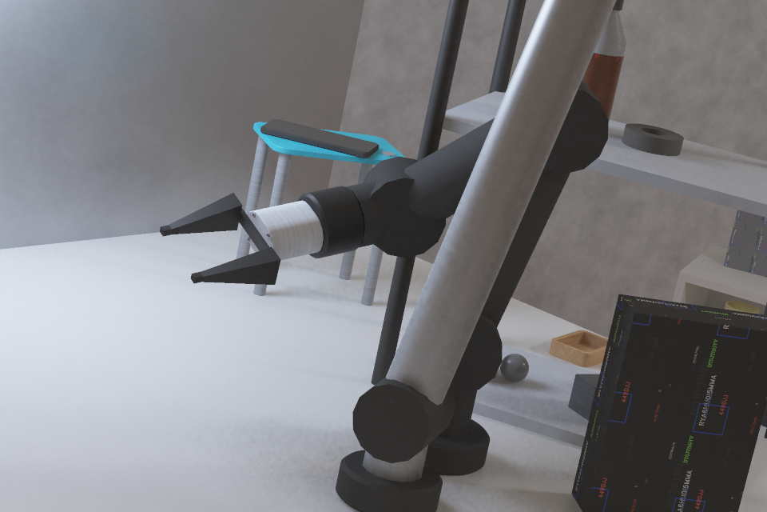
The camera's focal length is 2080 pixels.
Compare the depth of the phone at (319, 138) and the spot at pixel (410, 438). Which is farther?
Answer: The phone at (319, 138)
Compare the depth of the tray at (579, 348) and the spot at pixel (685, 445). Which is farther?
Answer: The tray at (579, 348)
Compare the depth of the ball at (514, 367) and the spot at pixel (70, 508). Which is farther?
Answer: The ball at (514, 367)
